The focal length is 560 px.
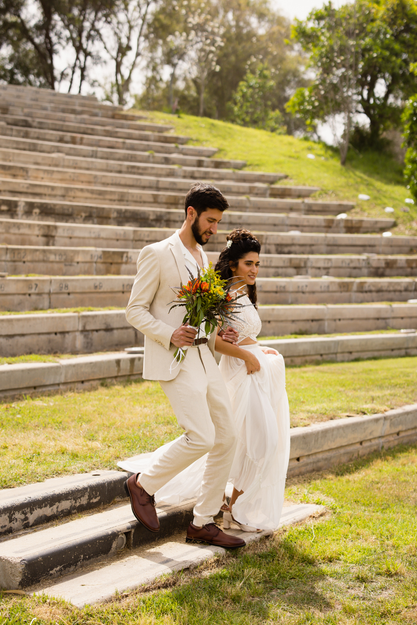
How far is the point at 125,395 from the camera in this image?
5.90 meters

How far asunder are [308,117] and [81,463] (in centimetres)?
1749

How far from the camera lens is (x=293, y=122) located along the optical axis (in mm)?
45463

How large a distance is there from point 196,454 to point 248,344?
1.02 metres

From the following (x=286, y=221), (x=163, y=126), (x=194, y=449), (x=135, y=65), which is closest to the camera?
(x=194, y=449)

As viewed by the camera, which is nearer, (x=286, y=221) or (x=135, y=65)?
(x=286, y=221)

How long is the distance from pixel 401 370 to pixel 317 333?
5.95ft

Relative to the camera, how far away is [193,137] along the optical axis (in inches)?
671

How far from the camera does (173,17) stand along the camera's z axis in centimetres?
2994

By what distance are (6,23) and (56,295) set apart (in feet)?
81.7

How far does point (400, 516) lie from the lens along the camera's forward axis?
4.16 meters

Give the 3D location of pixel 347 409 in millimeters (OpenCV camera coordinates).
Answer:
(1433, 1006, 5789)

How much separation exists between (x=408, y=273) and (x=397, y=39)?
10.7 metres

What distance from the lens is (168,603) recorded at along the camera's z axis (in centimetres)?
276

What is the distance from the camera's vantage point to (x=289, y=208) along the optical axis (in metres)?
13.5

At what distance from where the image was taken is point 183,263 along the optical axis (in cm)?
330

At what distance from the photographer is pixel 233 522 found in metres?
3.79

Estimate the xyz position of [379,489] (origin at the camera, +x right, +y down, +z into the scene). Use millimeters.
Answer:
(1453, 1496, 4763)

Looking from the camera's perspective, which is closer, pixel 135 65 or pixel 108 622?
pixel 108 622

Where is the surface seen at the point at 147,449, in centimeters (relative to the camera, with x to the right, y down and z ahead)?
(-48, 108, 439)

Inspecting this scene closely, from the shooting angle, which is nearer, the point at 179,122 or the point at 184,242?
the point at 184,242

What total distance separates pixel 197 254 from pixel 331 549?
2046 millimetres

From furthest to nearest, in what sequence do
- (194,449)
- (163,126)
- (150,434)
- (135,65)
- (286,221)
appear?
(135,65)
(163,126)
(286,221)
(150,434)
(194,449)
